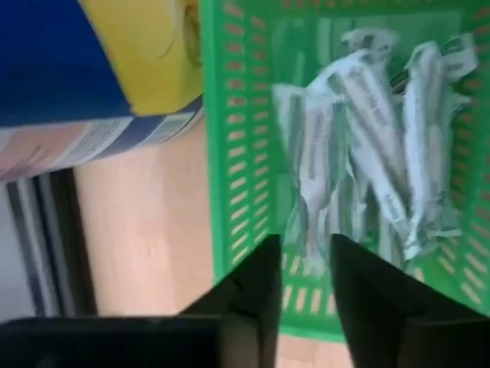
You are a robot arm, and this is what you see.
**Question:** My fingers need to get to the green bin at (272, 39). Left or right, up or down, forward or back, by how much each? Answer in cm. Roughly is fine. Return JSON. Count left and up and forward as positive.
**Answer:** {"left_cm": 1, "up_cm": 7, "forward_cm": 8}

